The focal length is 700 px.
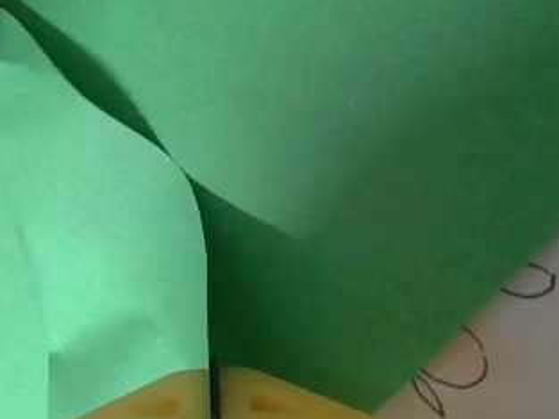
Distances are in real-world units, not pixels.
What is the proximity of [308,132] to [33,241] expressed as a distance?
0.175ft

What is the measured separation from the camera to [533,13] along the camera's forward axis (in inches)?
2.71

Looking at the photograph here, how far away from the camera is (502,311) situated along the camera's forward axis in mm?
82

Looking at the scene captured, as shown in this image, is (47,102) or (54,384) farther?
(54,384)

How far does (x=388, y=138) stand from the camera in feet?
0.264

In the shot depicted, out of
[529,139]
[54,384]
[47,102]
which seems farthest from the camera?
[54,384]

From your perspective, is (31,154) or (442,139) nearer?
(442,139)

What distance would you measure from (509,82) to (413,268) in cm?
2.4

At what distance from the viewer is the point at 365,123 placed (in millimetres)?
81

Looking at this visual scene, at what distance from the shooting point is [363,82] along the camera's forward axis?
3.13 inches

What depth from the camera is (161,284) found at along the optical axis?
3.96 inches

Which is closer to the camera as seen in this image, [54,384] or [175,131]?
[175,131]

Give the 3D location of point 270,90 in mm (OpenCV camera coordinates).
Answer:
(-1, -15, 85)

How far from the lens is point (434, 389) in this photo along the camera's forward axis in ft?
0.295

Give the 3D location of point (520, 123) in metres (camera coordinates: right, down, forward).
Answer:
(0.024, -0.009, 0.073)

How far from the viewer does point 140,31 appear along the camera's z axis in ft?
0.294

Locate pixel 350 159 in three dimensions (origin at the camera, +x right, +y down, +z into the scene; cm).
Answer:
(0.8, -0.6, 8.3)

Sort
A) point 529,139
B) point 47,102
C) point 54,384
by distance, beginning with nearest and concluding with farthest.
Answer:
point 529,139 < point 47,102 < point 54,384

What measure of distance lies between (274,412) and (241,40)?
4.3 centimetres

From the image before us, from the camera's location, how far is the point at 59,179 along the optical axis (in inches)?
4.07

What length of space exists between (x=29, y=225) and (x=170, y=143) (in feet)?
0.109
